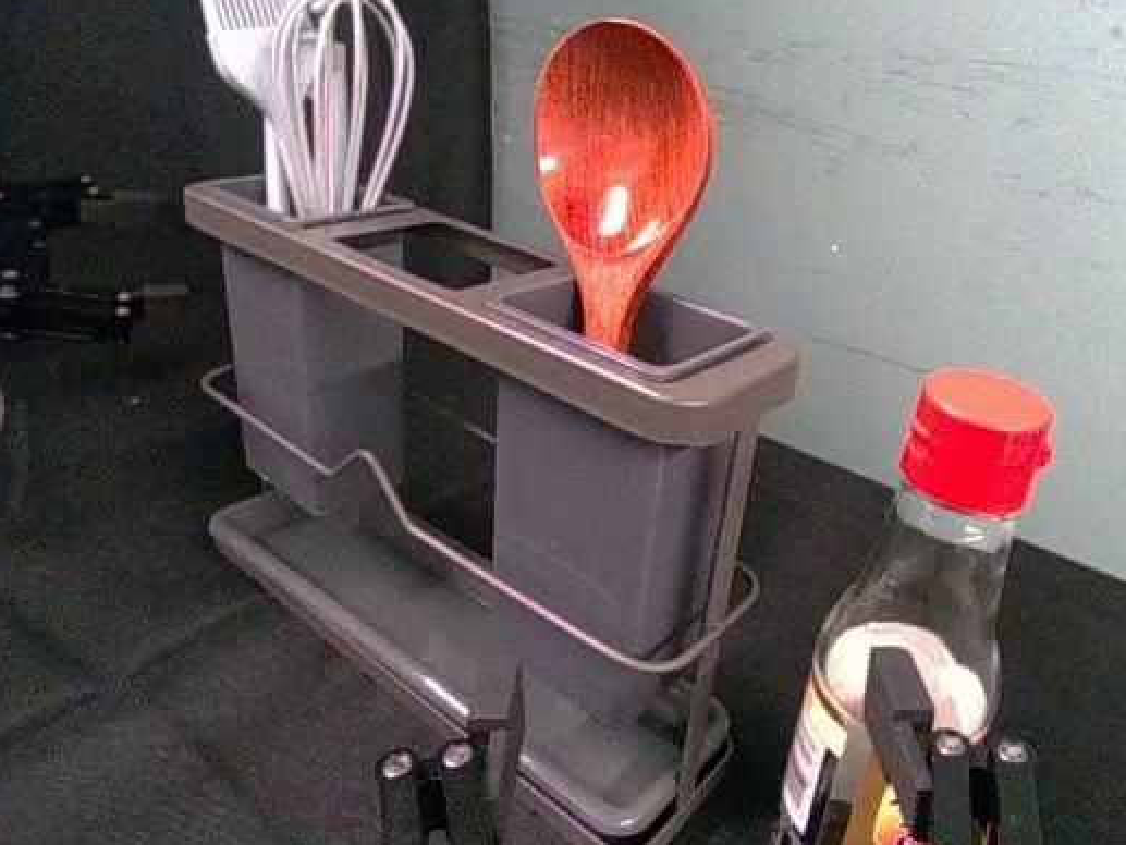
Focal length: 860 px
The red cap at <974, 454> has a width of 2.9 cm.
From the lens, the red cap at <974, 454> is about 18.3 cm away.
